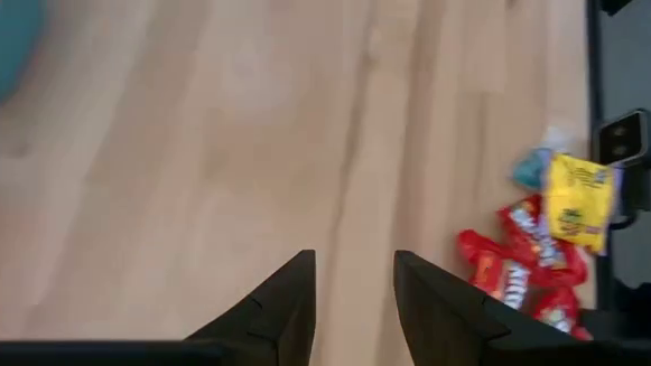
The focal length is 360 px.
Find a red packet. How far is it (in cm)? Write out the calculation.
Position in the image: (550, 256)
Opposite edges: (514, 204), (568, 285)
Size in the image = √((568 − 514)² + (285 − 204)²) = 97 px
True size ≈ 7.7 cm
Distance = focal length × true size ÷ size in the image = 360 × 7.7 ÷ 97 = 28.6 cm
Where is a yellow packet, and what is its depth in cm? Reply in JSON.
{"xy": [583, 183], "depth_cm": 30.6}
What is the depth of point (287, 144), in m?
0.298
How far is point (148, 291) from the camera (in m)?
0.253
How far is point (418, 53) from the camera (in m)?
0.341
